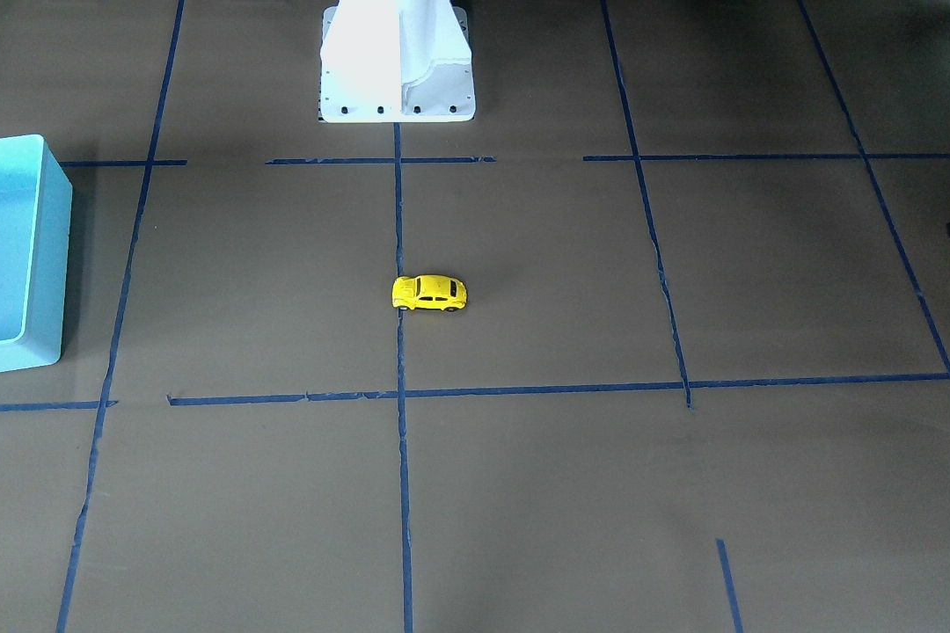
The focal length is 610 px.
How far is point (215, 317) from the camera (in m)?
0.869
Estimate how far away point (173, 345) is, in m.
0.846
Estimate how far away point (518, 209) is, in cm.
96.7
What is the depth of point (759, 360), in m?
0.879
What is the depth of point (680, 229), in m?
0.964
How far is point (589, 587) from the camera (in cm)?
74.7
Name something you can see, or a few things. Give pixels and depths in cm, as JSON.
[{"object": "yellow beetle toy car", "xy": [447, 293], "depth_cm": 86.7}, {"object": "white pedestal column base", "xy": [382, 61], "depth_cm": 100.4}, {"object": "blue tape strip lengthwise", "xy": [406, 586], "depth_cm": 73.5}, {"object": "blue tape strip crosswise", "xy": [896, 381], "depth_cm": 87.6}]
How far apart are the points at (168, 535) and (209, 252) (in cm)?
40.2
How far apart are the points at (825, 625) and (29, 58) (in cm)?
147.6
